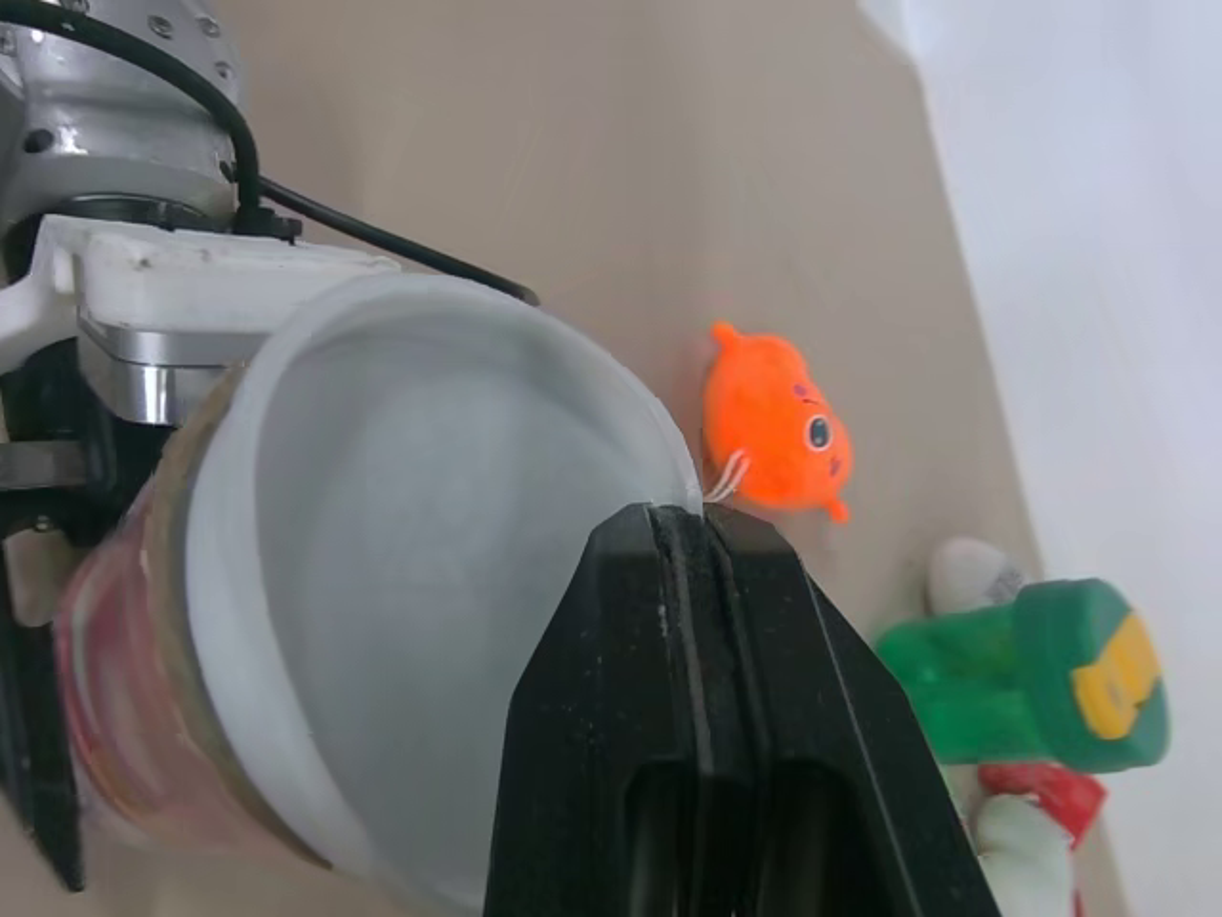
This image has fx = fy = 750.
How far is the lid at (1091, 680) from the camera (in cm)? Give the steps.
Physical size ~ 7.8 cm
Endpoints: (1076, 581), (1105, 770)
Size in pixels = sqrt((1105 - 1076)**2 + (770 - 581)**2) = 191 px
Depth = focal length * physical size / size in pixels = 750 * 7.8 / 191 = 30.6 cm
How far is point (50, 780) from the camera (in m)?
0.14
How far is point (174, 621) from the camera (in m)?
0.07
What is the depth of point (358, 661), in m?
0.09
